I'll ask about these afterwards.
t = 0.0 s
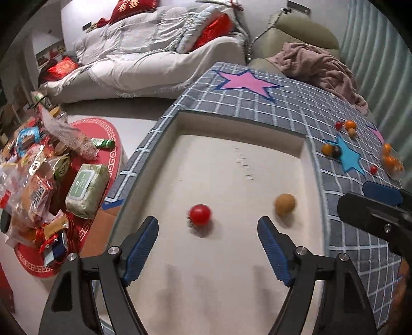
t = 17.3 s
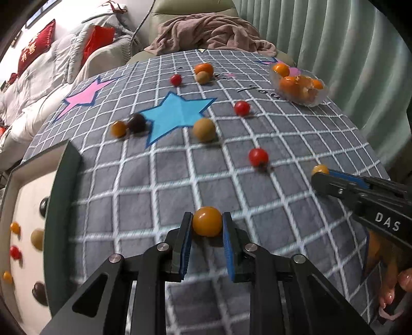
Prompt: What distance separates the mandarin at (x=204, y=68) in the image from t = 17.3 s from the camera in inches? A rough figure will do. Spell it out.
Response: Ten inches

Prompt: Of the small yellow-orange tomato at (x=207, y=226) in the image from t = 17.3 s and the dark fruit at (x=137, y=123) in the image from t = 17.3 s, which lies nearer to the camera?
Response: The small yellow-orange tomato

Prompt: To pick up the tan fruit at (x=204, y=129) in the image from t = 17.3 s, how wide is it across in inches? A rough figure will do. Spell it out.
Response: One inch

